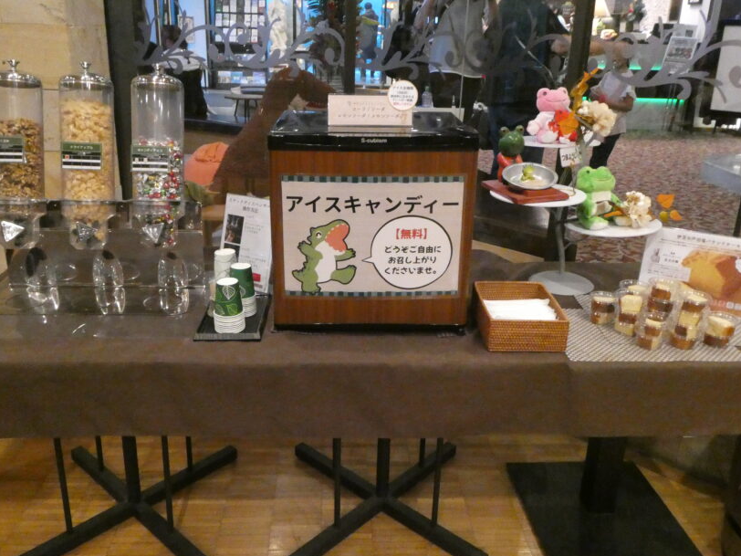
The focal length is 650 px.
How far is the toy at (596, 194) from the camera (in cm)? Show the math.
Edges: (596, 168), (596, 229)
Physical size ≈ 16.5 cm
Apparent size = 229 - 168 = 61 px
Distance = focal length * physical size / apparent size = 650 * 16.5 / 61 = 175.8 cm
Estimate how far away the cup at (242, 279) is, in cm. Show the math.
Edges: (239, 262), (244, 298)
Physical size ≈ 9.4 cm
Apparent size = sqrt((244 - 239)^2 + (298 - 262)^2) = 36 px
Distance = focal length * physical size / apparent size = 650 * 9.4 / 36 = 169.7 cm
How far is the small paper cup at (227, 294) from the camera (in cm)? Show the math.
Edges: (227, 277), (227, 316)
Physical size ≈ 9.6 cm
Apparent size = 316 - 277 = 39 px
Distance = focal length * physical size / apparent size = 650 * 9.6 / 39 = 160.0 cm
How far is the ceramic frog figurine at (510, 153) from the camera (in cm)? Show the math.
Edges: (506, 128), (500, 180)
Physical size ≈ 14.6 cm
Apparent size = sqrt((506 - 500)^2 + (180 - 128)^2) = 52 px
Distance = focal length * physical size / apparent size = 650 * 14.6 / 52 = 182.5 cm
